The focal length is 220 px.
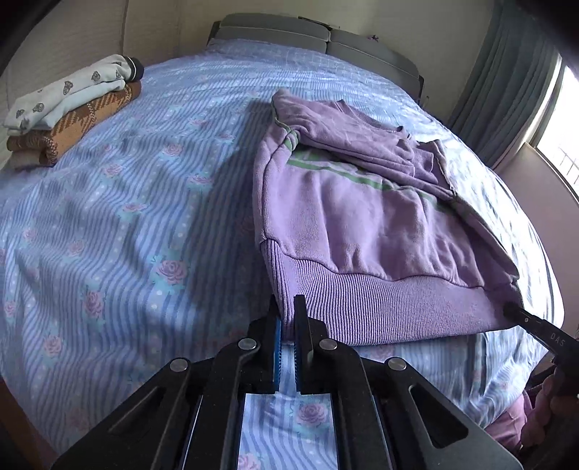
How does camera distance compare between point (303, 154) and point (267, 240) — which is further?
point (303, 154)

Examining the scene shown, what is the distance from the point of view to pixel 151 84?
337mm

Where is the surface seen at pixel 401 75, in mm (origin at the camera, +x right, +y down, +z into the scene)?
(982, -1463, 1293)

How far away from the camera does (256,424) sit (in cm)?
9.7

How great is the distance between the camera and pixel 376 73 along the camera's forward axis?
4.220ft

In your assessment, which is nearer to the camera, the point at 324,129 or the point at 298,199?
the point at 298,199

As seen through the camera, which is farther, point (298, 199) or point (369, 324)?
point (298, 199)

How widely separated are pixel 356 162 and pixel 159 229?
8.84 inches

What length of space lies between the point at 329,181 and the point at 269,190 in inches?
2.98

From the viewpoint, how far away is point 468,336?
158 mm

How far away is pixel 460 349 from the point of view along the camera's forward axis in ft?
0.490

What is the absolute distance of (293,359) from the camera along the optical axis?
124 mm

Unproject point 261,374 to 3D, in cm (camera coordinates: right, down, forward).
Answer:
(-0.9, 4.4, 6.7)

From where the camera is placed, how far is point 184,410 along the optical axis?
0.161 ft

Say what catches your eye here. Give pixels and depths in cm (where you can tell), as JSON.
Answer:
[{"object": "purple sweatshirt", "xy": [362, 224], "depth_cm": 18.3}, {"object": "blue striped floral bedsheet", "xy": [145, 217], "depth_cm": 14.8}, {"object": "grey headboard", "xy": [318, 36]}]

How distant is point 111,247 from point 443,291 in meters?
0.281

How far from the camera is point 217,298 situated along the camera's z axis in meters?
0.130

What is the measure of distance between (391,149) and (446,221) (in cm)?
12.3
